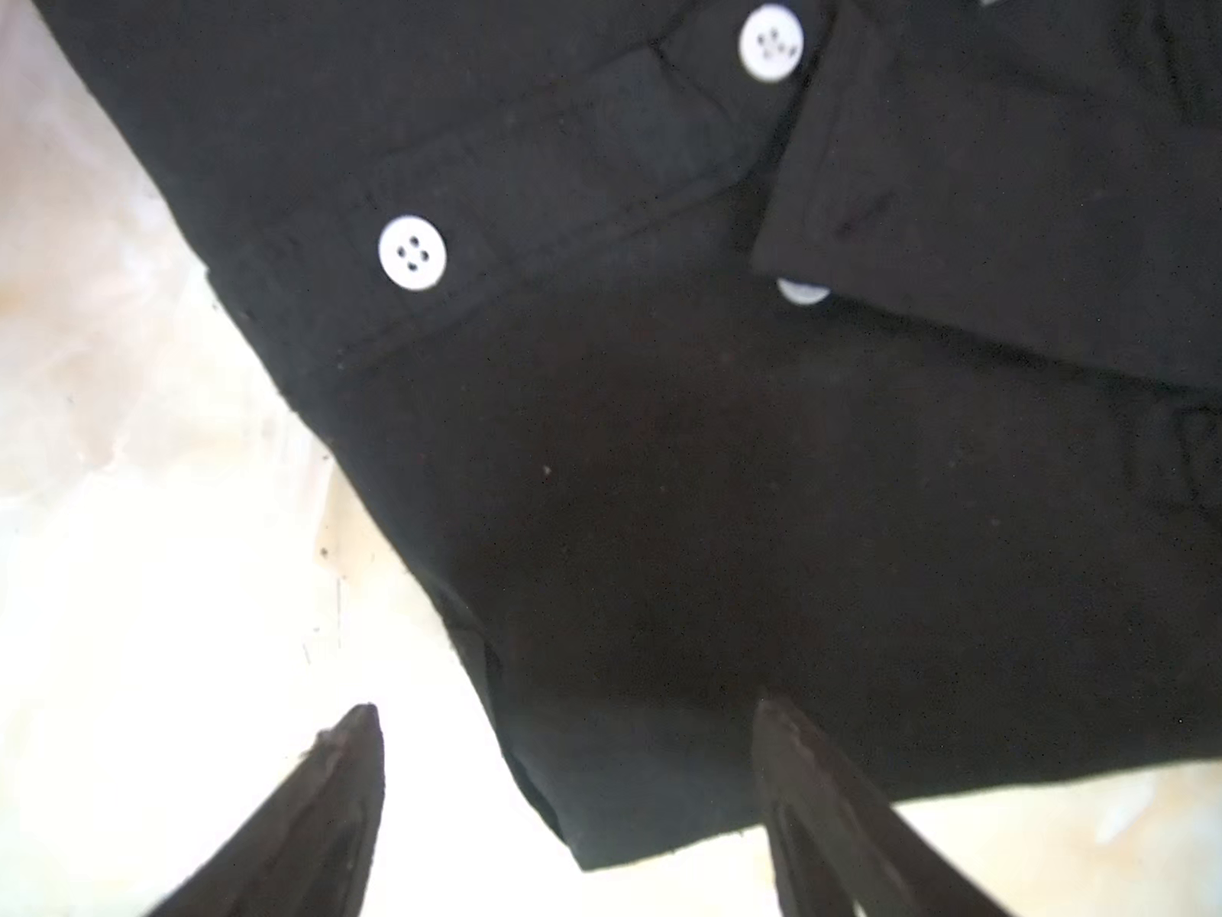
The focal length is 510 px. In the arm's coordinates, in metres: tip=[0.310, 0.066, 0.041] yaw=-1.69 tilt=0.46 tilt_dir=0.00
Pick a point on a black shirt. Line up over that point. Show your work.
Black shirt: pixel (926, 504)
Spot straight below the gripper: (566, 705)
Gap right in the picture ≈ 0.081 m
Gap up in the picture ≈ 0.040 m
Picture right, in the arm's axes = (cos(yaw), sin(yaw)) = (cos(-1.69), sin(-1.69)) = (-0.119, -0.993)
Picture up, in the arm's axes = (-sin(yaw), cos(yaw)) = (0.993, -0.119)
Move = gap right × picture right + gap up × picture up = 0.081 × (-0.119, -0.993) + 0.040 × (0.993, -0.119) = (0.030, -0.085) m
Goal = tip + move = (0.310, 0.066) + (0.030, -0.085) = (0.340, -0.019) m
Length of the move = √(0.030² + (-0.085)²) = 0.090 m
Lined up already (within 0.02 m)? 0.090 ≥ 0.02, so no
